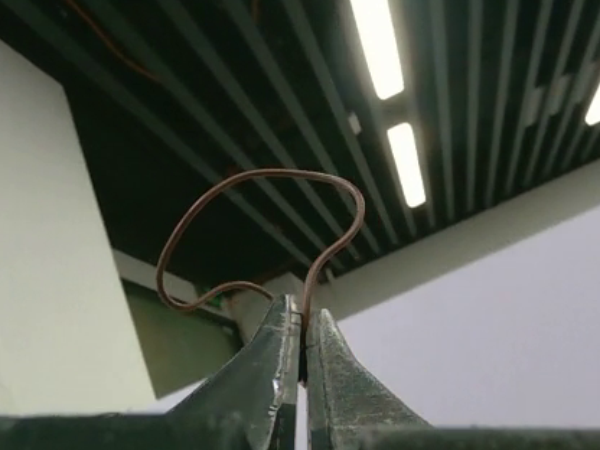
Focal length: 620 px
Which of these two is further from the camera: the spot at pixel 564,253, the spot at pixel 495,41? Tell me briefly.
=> The more distant is the spot at pixel 495,41.
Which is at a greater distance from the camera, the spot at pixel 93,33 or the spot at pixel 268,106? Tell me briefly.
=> Looks like the spot at pixel 268,106.
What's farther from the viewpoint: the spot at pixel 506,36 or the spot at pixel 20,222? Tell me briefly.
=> The spot at pixel 506,36 is more distant.
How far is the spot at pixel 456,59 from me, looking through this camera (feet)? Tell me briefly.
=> It's about 8.3 feet away.
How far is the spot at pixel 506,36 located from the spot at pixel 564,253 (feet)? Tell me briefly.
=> About 6.6 feet apart.
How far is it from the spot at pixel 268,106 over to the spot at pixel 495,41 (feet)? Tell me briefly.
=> Around 3.1 feet, point to point.
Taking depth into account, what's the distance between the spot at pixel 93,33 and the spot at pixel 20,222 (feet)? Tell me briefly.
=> Roughly 2.3 feet.
